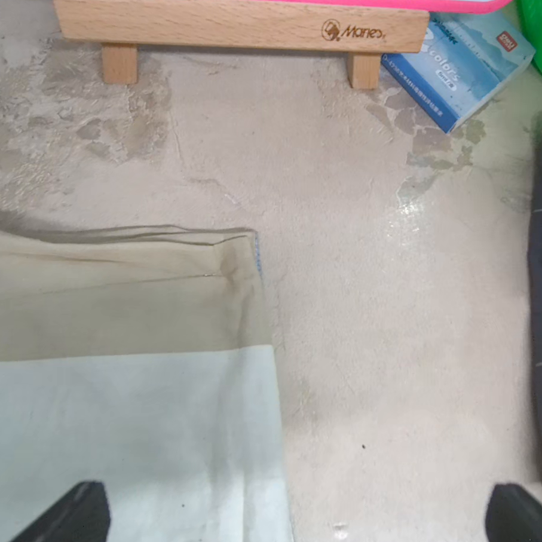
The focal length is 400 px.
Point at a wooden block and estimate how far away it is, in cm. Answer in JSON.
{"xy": [123, 18], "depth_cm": 19.7}
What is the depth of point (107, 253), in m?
0.21
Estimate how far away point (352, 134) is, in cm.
26.1
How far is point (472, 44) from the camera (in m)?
0.28
